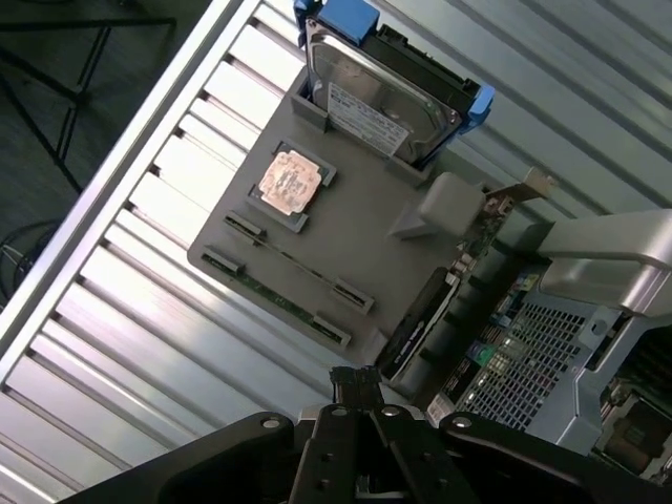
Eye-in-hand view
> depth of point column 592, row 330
8.7 inches from the camera.
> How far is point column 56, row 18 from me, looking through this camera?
About 47.3 inches.
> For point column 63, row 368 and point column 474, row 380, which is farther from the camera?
Point column 63, row 368 is deeper.
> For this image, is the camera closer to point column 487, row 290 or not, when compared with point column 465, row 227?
No
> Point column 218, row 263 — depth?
Close to 13.5 inches.
